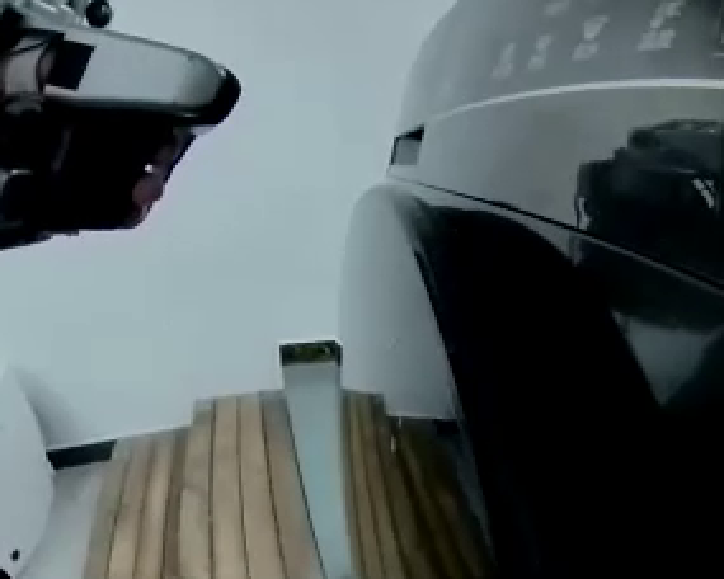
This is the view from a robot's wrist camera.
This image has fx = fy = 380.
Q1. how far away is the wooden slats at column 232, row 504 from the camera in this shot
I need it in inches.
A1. Its depth is about 37.9 inches.

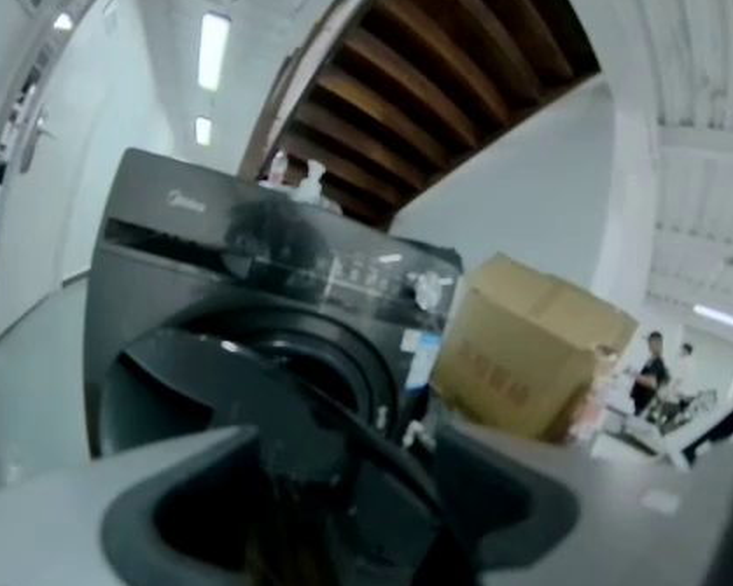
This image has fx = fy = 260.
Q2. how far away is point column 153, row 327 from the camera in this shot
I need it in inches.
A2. Its depth is about 10.4 inches.

